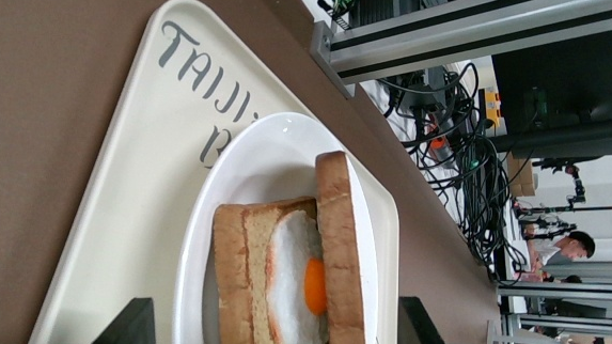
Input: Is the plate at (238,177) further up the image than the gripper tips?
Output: Yes.
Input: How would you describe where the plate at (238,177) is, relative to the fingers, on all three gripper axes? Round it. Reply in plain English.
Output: The fingertips will meet the plate at (238,177) after a gripper-frame move of 3 cm to the left, 4 cm up and 7 cm forward.
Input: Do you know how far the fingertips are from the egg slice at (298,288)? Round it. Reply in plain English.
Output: The separation between the fingertips and the egg slice at (298,288) measures 7 cm.
